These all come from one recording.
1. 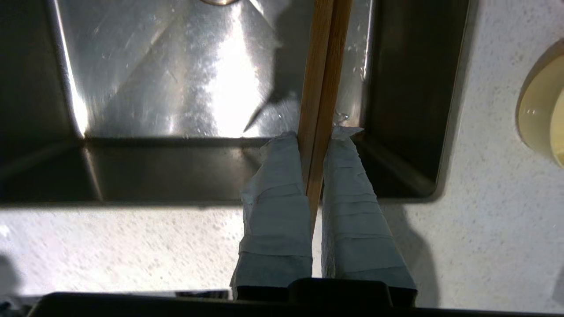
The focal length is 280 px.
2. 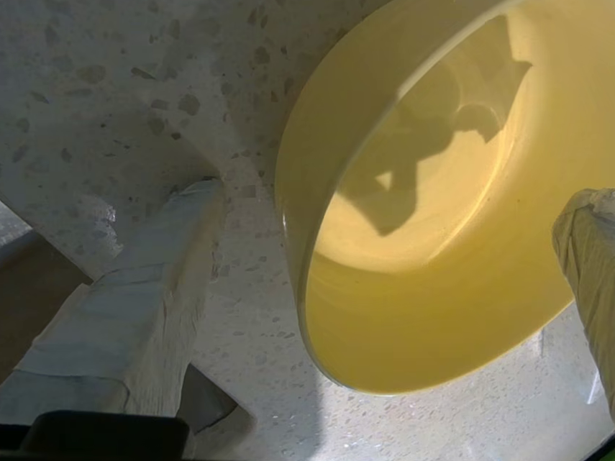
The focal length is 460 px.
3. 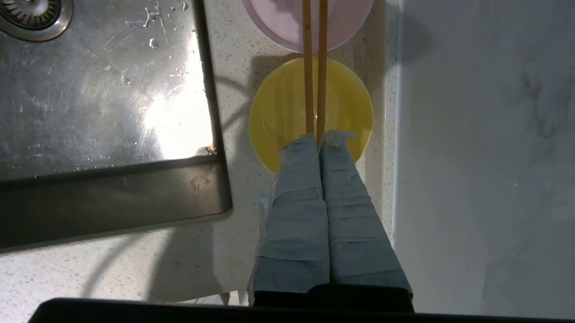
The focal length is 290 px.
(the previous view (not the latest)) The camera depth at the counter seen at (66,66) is 0.099 metres.
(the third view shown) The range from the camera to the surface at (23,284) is 0.302 metres.
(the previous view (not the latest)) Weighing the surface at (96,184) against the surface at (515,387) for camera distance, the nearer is the surface at (96,184).
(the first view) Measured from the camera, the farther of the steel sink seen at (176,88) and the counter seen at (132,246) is the steel sink.
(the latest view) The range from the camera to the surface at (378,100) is 0.301 metres.
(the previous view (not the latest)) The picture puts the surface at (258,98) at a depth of 0.118 metres.
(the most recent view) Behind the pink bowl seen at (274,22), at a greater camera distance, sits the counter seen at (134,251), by 0.047 metres.
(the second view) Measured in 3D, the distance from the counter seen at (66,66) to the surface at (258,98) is 0.041 metres.
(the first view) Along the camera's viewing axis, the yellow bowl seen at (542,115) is 0.241 metres out.
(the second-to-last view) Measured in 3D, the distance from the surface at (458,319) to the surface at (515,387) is 0.201 metres.
